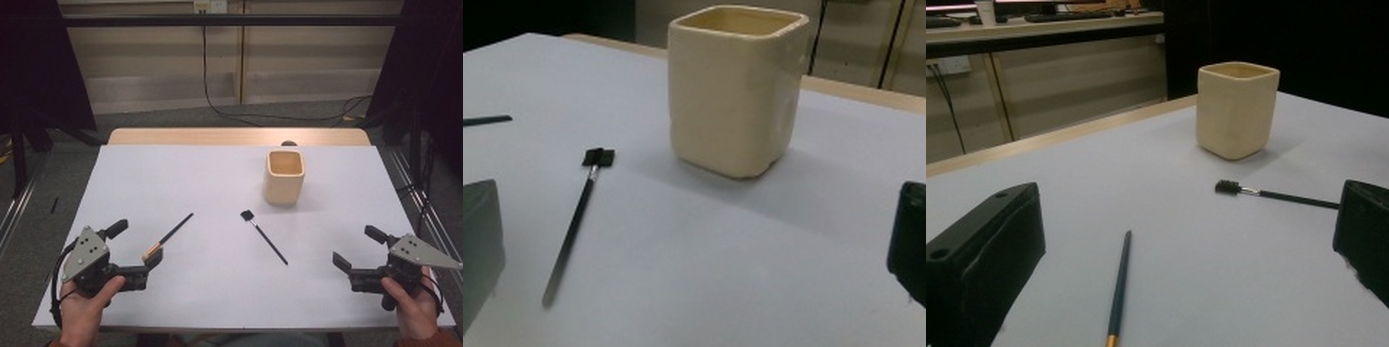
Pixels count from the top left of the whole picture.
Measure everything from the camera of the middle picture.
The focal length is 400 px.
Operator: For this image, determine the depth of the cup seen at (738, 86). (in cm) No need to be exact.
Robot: 26 centimeters
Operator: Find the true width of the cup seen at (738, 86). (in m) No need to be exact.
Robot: 0.10 meters
